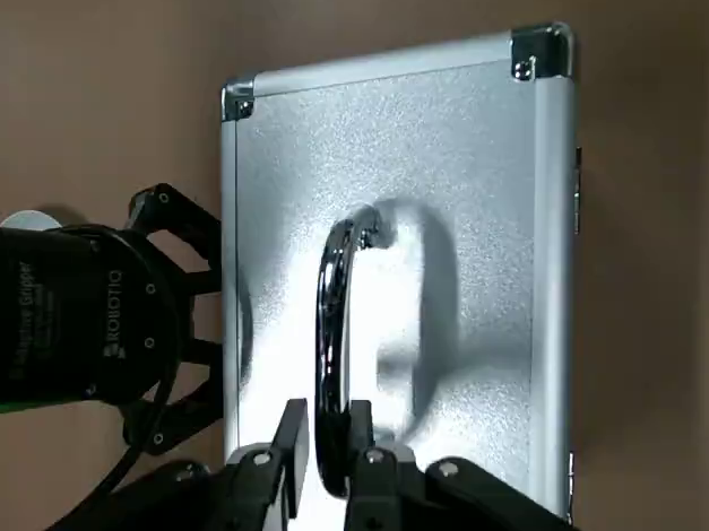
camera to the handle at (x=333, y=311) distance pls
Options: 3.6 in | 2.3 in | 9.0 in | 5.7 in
5.7 in
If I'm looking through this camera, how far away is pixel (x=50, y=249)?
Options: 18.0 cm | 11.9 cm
18.0 cm
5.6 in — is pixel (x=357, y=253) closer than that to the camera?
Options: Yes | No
No
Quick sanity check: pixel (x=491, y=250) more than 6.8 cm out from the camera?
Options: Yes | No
Yes
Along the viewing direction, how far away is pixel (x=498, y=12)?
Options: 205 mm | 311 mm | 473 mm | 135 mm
311 mm
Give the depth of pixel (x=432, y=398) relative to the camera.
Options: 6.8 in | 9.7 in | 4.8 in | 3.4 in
6.8 in
